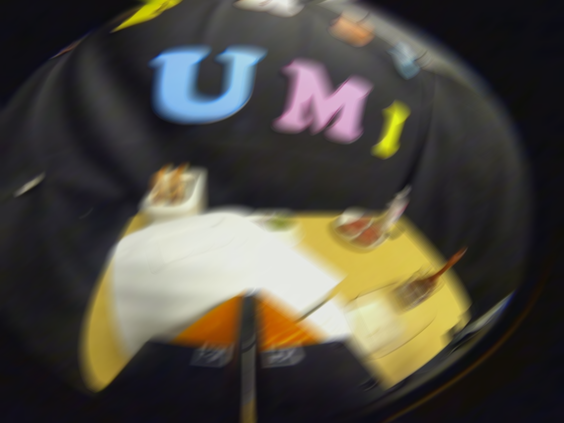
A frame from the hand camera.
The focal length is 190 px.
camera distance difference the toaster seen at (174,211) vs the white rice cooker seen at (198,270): 15.4 cm.
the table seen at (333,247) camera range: 56.0 cm.
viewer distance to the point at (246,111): 48.4 cm.
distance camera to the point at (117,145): 37.2 cm.
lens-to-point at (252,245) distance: 23.2 cm.
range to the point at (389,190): 77.3 cm.
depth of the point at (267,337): 8.2 cm.
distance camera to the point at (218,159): 54.8 cm.
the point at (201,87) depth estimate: 39.0 cm.
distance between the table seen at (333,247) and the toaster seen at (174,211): 45.9 cm.
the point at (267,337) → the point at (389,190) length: 88.3 cm.
